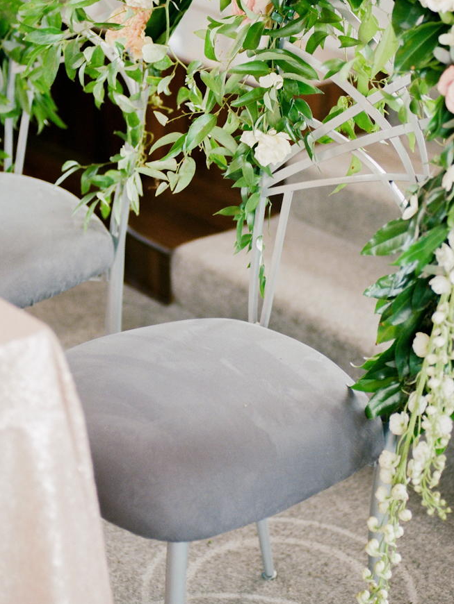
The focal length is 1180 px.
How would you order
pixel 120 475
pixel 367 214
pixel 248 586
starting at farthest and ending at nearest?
pixel 367 214 > pixel 248 586 > pixel 120 475

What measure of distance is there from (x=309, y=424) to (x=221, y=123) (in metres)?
1.26

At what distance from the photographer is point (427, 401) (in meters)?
1.21

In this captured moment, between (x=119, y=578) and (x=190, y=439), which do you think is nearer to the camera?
(x=190, y=439)

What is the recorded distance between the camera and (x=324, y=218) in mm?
2502

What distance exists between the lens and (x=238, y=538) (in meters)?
1.86

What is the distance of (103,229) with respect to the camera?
1.80m

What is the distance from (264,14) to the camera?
4.18 ft

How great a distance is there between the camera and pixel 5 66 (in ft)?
6.24

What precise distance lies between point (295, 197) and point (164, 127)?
33cm

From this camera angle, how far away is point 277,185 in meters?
1.67

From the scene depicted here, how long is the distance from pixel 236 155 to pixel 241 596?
67cm

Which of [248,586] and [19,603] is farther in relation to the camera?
[248,586]

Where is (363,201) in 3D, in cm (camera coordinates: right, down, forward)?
(28, -20, 238)

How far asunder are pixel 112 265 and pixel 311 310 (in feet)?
1.78

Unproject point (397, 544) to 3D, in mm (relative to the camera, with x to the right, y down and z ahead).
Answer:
(259, 370, 1842)

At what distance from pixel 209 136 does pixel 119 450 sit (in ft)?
1.33

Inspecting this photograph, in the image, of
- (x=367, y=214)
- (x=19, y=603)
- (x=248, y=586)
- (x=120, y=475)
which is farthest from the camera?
(x=367, y=214)

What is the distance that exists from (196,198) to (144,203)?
12cm

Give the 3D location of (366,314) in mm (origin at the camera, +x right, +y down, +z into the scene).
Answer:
(257, 22, 2185)

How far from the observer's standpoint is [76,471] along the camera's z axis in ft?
3.26

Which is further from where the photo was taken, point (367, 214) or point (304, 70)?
point (367, 214)

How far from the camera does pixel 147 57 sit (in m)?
1.38
